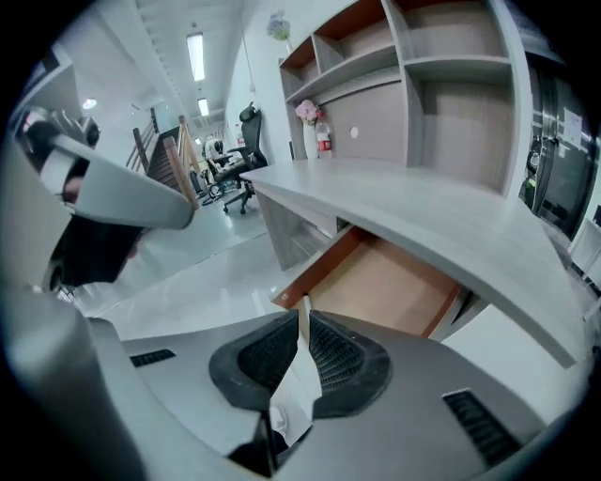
Check whether the distance from the camera to point (400, 146) exceeds 73 centimeters. (Y/N)
N

Can you tell me which is farther away, point (342, 281) or point (225, 231)?
Point (225, 231) lies farther out.

Checking: how far is point (270, 288) from my camera right now?
The depth is 95.0 centimeters.

If I drew a straight line from point (375, 301) to point (400, 146), how long would it be?
~51.6 centimeters

Need depth of point (294, 180) from the camera.
That's 27.5 centimeters.

What distance separates point (375, 301) from the camera?
About 19.0 centimeters.

Looking at this photo, what's the depth of point (431, 262)?
Looks like 7.5 centimeters.

